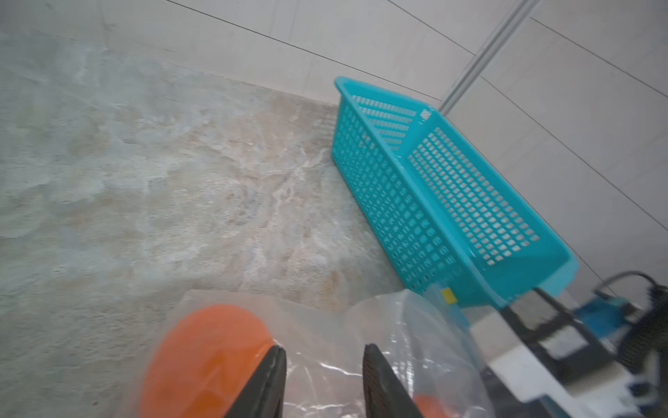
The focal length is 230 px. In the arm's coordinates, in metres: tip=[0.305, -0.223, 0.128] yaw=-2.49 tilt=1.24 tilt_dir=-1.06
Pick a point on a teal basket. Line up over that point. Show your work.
Teal basket: pixel (462, 235)
Spot straight below the gripper: (260, 397)
Offset right in the image ≈ 0.324 m
Offset up in the image ≈ 0.241 m
Image right, in the arm's axes = (cos(yaw), sin(yaw)) = (cos(-2.49), sin(-2.49)) = (-0.795, -0.606)
Image up, in the arm's axes = (-sin(yaw), cos(yaw)) = (0.606, -0.795)
Move = offset right · image right + offset up · image up = 0.324 · (-0.795, -0.606) + 0.241 · (0.606, -0.795) = (-0.112, -0.388) m
Target = tip + move = (0.305, -0.223) + (-0.112, -0.388) = (0.193, -0.611) m
Distance to move = √((-0.112)² + (-0.388)²) = 0.404 m
Lined up before the move (within 0.02 m)? 0.404 ≥ 0.02, so no
